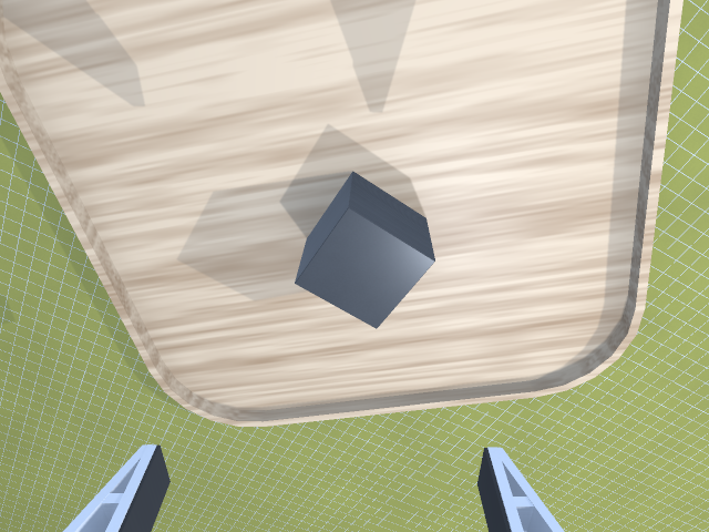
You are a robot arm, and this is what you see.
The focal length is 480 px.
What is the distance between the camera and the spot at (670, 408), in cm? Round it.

33 cm.

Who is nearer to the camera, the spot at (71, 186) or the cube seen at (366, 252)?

The cube seen at (366, 252).

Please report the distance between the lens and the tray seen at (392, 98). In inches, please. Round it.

9 in.

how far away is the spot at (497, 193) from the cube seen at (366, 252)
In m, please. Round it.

0.08 m.

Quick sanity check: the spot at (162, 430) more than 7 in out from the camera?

Yes.

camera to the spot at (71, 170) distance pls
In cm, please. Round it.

26 cm.

